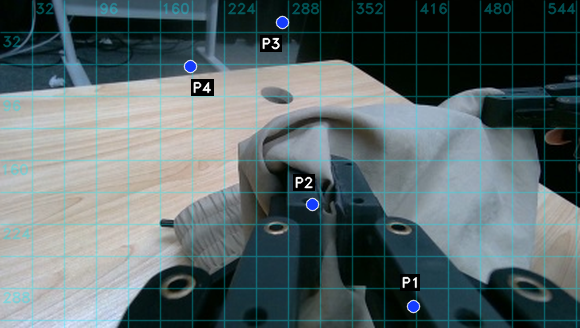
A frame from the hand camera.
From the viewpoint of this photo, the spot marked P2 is 0.08 metres away.
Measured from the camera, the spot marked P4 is 1.83 metres away.
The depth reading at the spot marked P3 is 2.32 metres.
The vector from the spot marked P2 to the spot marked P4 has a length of 1.96 metres.
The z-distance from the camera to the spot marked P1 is 0.05 metres.
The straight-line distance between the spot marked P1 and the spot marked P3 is 2.54 metres.
